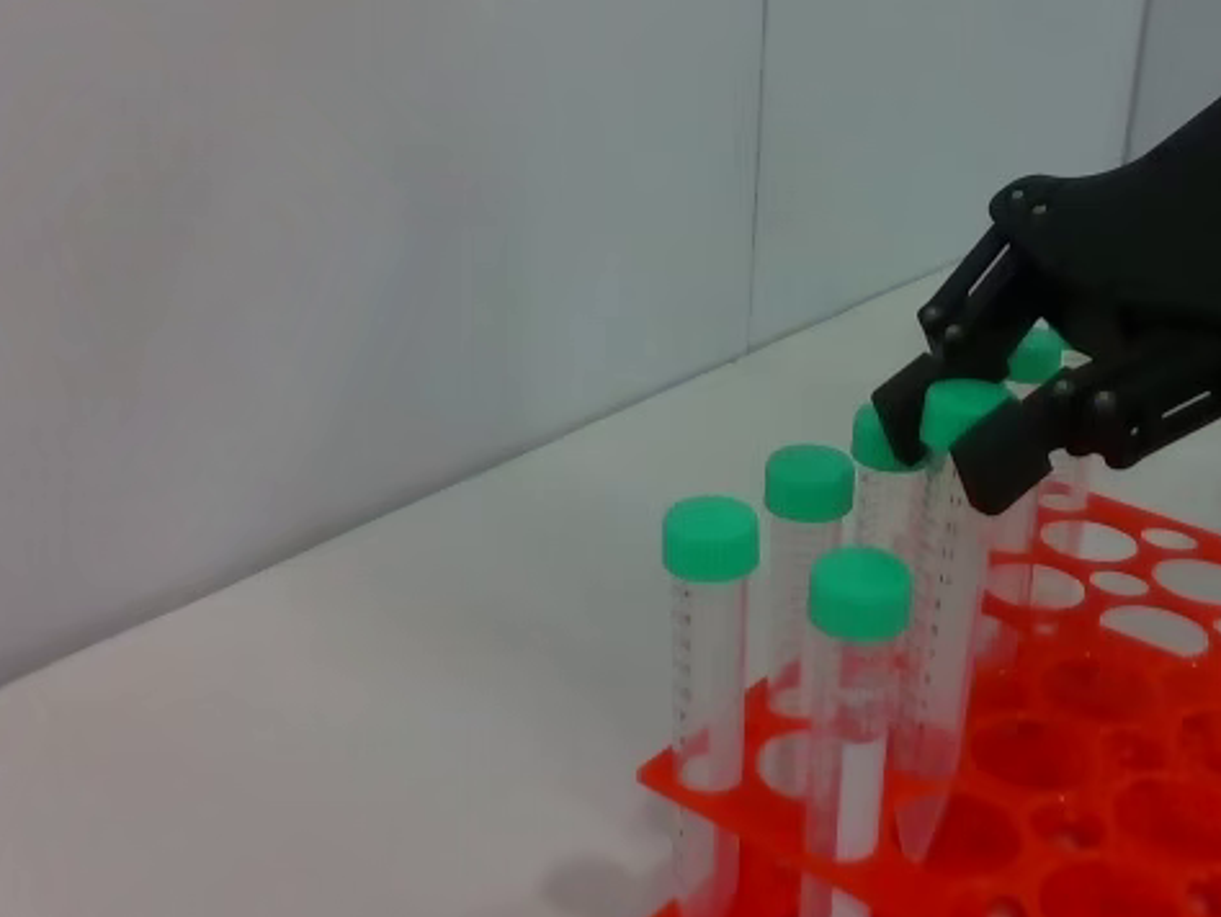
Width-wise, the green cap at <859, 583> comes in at 2.0 cm.
